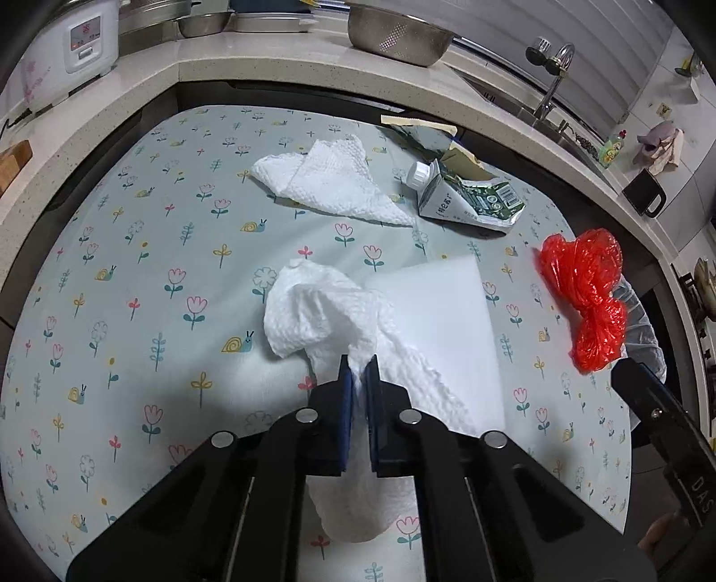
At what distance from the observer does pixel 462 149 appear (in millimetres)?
266

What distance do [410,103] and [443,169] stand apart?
215mm

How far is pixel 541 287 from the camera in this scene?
248 mm

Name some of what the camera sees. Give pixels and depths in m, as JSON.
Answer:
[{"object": "tablecloth", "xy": [134, 268], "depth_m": 0.159}, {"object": "crumpled paper towel", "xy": [331, 313], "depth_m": 0.129}]

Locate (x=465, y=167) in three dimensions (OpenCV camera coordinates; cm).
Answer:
(12.5, -14.5, 28.3)

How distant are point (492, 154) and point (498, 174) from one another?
8.7 centimetres

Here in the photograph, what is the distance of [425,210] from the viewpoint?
0.800 ft

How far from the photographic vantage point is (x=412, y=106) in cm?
35.2

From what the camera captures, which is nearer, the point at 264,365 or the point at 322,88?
the point at 264,365

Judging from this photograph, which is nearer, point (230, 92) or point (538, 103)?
point (230, 92)

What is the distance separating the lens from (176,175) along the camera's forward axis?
21.7 centimetres

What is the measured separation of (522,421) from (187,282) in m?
0.265

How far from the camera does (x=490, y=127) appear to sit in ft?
1.199

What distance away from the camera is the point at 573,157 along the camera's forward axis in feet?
1.492

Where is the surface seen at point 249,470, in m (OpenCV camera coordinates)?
(-0.031, 0.051, 0.061)

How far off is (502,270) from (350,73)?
33.9 cm

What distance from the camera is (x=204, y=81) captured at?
292mm
